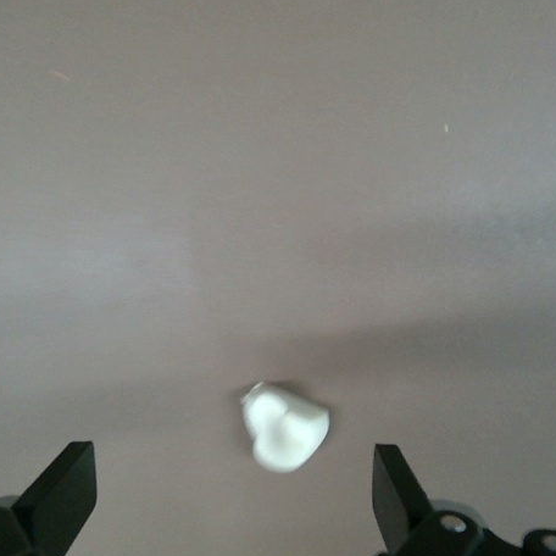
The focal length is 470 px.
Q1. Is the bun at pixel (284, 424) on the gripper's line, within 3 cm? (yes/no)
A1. No.

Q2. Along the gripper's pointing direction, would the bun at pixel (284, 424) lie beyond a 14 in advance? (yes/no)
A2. No.

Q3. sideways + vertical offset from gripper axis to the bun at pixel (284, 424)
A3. Right: 2.4 cm; down: 4.2 cm.

